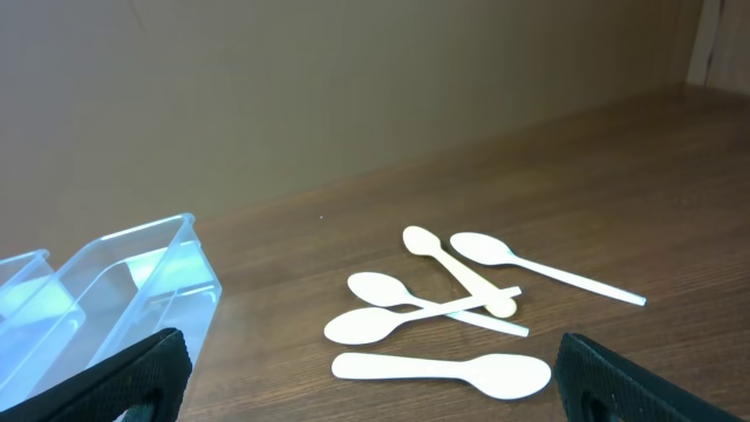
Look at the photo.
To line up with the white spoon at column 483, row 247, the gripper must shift right.
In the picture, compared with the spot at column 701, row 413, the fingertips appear higher.
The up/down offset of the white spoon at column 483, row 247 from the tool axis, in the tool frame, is 12.5 centimeters down.
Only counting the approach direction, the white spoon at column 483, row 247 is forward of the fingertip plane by 26.5 centimeters.
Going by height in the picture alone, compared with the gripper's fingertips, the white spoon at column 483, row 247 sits higher.
